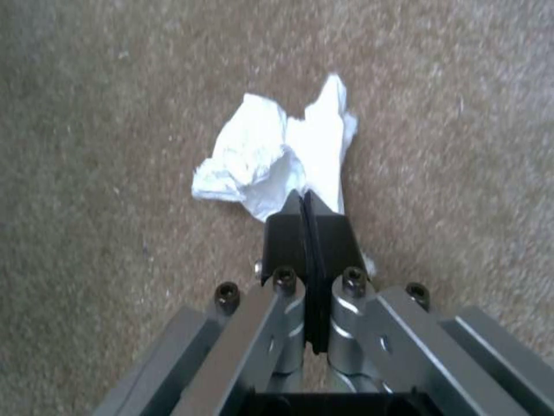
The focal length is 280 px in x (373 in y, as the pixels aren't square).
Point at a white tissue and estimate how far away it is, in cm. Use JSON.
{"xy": [268, 155], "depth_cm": 14.1}
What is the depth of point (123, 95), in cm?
16.4
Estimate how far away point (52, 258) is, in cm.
14.8
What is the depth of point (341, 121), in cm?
14.9
